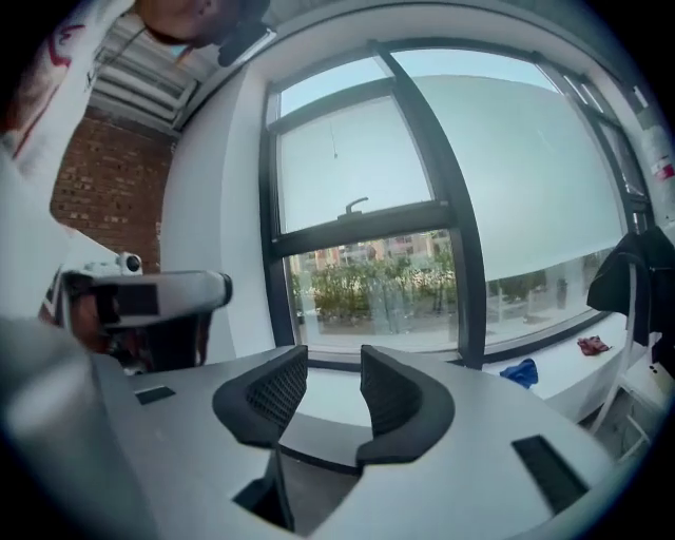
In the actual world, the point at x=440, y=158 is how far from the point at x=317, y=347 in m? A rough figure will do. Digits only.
1.14
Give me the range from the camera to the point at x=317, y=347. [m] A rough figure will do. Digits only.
0.87
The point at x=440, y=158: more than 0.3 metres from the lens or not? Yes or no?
yes
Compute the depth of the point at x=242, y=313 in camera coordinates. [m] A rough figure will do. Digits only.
0.64
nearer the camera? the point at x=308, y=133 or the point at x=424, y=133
point at x=424, y=133
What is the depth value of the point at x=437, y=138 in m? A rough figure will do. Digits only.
0.53
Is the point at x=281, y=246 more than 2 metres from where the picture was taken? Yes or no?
no
